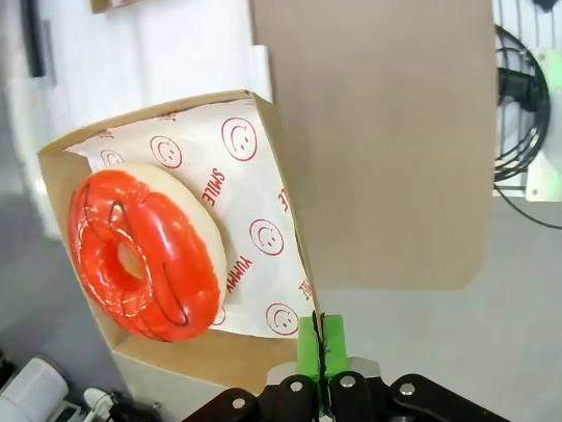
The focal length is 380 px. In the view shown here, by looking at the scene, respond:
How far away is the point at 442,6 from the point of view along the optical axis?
1.076ft

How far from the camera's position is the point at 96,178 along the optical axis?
0.485ft

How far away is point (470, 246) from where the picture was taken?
16.81 inches

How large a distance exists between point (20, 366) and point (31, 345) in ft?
1.90

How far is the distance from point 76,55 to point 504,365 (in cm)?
181.1

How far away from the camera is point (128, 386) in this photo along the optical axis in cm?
225.9

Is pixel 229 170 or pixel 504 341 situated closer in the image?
pixel 229 170

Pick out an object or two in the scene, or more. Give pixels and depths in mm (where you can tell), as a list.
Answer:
- red-glazed donut (142, 253): 144 mm
- brown cardboard tray (258, 131)

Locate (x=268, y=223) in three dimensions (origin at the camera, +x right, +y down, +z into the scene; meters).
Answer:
(-0.005, 0.005, 0.156)

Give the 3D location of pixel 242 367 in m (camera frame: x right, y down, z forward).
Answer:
(-0.021, 0.085, 0.192)

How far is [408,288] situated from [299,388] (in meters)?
0.41

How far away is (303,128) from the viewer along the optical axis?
0.41 metres

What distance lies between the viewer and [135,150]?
0.16 metres

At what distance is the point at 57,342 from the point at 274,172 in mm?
2857

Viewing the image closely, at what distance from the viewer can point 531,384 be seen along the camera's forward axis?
54.25 inches

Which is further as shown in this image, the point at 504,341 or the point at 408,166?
the point at 504,341

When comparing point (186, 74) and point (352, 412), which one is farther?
point (186, 74)

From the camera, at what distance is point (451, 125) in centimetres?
37.7
